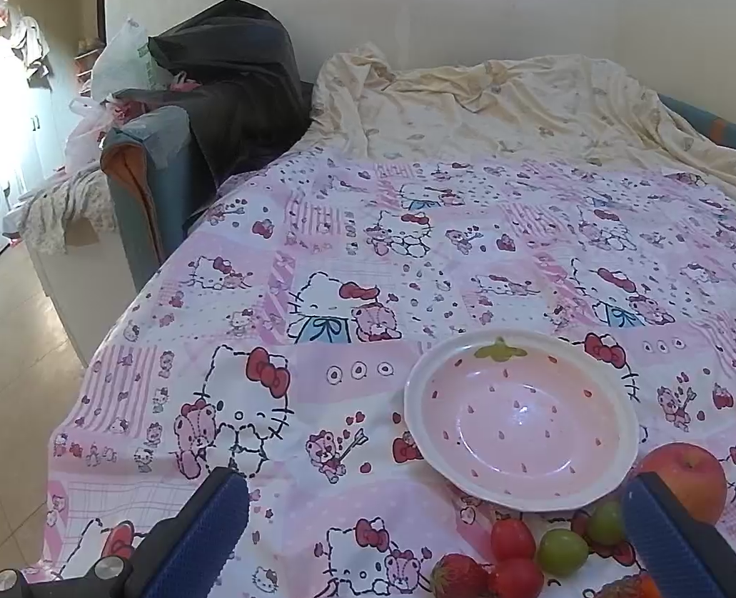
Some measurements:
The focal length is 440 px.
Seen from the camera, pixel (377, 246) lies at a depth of 56.2 cm.
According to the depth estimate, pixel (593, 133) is 118.3 cm from the camera.
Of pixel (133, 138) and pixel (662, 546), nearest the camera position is pixel (662, 546).
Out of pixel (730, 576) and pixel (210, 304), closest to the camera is pixel (730, 576).
